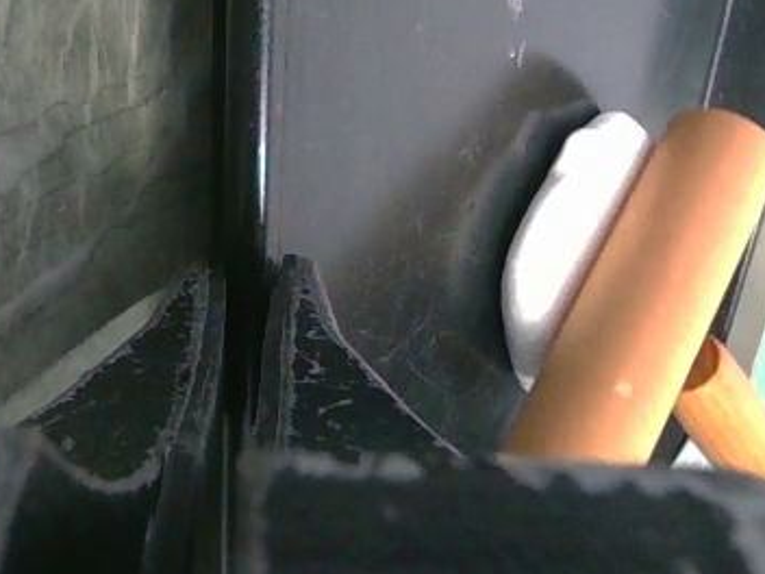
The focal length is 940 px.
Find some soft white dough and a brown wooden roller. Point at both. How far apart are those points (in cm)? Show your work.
Soft white dough: at (566, 233), depth ≈ 23.5 cm
Brown wooden roller: at (642, 288), depth ≈ 22.5 cm
Difference across the image ≈ 2.0 cm
Depth difference = 23.5 - 22.5 = 1.0 cm
Straight-line distance = √(difference across the image² + depth difference²) = √(2.0² + 1.0²) = 2.2 cm
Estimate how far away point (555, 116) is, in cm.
23.5
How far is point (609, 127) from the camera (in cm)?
24.6
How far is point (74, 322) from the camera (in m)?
0.143
